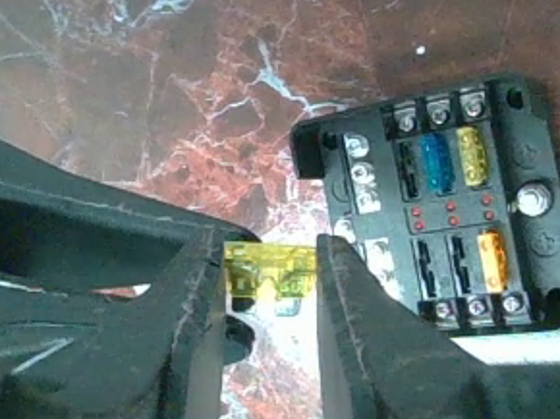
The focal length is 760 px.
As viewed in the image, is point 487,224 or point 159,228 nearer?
point 159,228

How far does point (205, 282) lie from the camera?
0.380 feet

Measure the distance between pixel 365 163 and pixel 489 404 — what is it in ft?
0.792

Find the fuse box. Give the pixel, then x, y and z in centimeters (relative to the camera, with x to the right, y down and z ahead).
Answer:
(447,197), at (5.7, -0.4, 25.8)

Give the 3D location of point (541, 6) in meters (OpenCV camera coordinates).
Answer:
(0.091, -0.070, 0.259)

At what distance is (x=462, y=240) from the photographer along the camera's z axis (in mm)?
257

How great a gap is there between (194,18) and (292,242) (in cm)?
10.9

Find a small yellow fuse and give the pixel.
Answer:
(273, 271)

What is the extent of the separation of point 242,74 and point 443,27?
0.091 meters

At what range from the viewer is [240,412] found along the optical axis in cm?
34.2

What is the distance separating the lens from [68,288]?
0.599ft

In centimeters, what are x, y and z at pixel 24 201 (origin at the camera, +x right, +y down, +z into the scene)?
(-5.2, -0.2, 15.4)

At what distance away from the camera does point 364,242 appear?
0.275m

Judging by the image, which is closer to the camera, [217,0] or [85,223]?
[85,223]

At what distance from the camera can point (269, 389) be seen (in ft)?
1.093

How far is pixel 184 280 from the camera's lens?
11.2 cm

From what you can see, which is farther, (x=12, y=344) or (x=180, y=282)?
(x=12, y=344)

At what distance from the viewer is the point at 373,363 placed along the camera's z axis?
0.082 meters

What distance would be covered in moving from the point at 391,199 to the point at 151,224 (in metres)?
0.127
